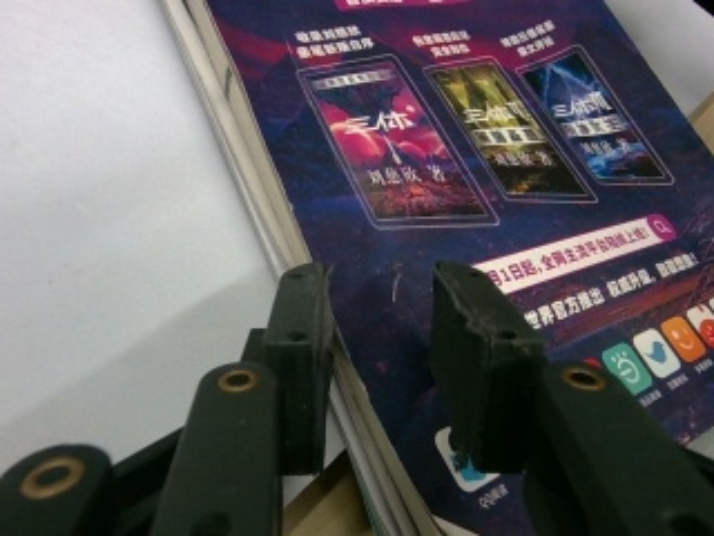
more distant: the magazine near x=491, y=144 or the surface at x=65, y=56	the magazine near x=491, y=144
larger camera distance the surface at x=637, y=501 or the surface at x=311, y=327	the surface at x=311, y=327
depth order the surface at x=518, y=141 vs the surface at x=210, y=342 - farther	the surface at x=518, y=141
